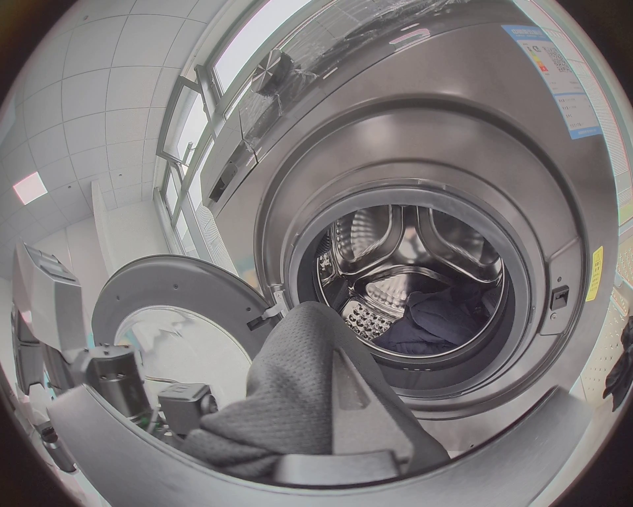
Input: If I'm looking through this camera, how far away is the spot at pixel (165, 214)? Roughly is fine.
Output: The camera is 110 inches from the spot at pixel (165, 214).
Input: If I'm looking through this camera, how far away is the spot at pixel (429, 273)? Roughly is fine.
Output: The camera is 15 inches from the spot at pixel (429, 273).
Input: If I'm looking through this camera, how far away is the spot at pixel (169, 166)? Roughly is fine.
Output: The camera is 80 inches from the spot at pixel (169, 166).
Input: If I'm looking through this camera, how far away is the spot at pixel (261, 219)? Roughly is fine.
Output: The camera is 10 inches from the spot at pixel (261, 219).
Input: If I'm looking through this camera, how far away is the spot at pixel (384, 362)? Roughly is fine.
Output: The camera is 11 inches from the spot at pixel (384, 362).
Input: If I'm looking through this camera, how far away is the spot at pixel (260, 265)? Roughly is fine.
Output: The camera is 11 inches from the spot at pixel (260, 265).
